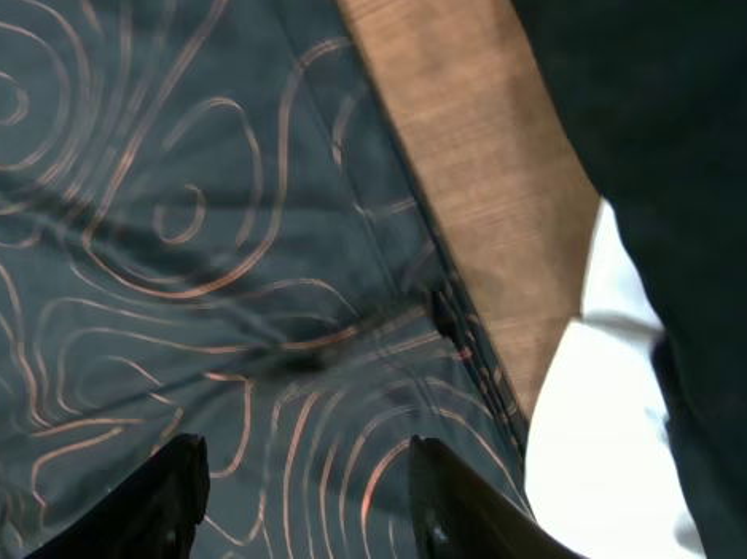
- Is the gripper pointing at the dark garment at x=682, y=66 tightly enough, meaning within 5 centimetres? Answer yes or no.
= No
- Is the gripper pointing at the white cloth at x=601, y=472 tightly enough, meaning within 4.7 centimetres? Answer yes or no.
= No
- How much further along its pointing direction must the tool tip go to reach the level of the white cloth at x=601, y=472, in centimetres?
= 4.8
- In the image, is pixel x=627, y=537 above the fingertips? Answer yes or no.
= No
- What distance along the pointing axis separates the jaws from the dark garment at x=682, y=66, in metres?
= 0.060
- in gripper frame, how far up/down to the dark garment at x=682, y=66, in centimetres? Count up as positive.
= 6.5
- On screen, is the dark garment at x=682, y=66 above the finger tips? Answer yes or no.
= Yes
